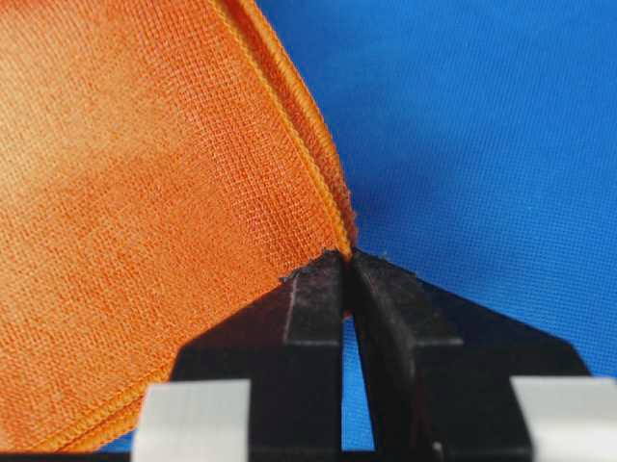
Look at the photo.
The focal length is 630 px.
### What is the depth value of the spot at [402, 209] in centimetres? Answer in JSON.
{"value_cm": 21.4}

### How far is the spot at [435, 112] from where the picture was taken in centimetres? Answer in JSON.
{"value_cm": 21.9}

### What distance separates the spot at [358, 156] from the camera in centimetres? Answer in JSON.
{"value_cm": 21.7}

